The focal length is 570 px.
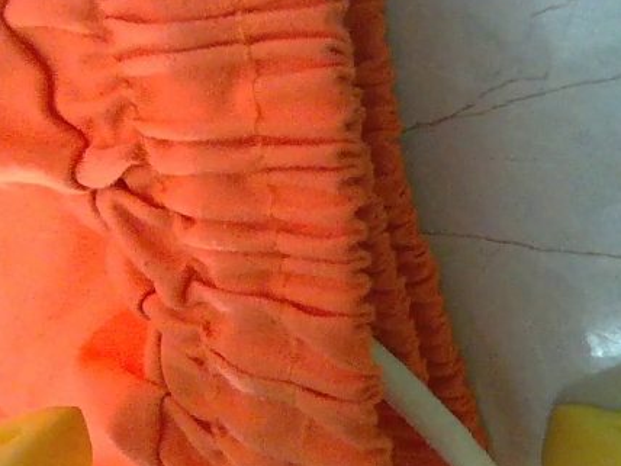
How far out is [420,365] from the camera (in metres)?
0.09

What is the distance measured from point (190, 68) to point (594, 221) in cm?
5.5

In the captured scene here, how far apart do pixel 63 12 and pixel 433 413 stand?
0.08m

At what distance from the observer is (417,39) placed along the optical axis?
7.9 cm

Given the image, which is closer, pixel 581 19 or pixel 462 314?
pixel 581 19

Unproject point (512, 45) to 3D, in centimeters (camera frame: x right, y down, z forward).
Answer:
(2.6, -2.4, 7.1)

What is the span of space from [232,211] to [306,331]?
0.058 ft

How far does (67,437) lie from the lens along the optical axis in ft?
0.28

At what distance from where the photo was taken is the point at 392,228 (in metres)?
0.08

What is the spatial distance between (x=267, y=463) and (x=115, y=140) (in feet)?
0.17

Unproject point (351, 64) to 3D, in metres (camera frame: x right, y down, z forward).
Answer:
(0.005, -0.020, 0.066)

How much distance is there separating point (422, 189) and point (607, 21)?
34mm

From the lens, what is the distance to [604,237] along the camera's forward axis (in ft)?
0.24

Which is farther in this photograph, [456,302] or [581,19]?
[456,302]

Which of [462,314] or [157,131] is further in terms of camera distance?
[462,314]

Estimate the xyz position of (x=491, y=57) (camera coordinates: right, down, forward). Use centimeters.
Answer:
(2.4, -2.3, 7.4)

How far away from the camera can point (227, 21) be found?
0.217 feet

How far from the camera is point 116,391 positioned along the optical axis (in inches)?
4.07

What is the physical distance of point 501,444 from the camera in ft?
0.33

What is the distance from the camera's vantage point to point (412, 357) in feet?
0.28
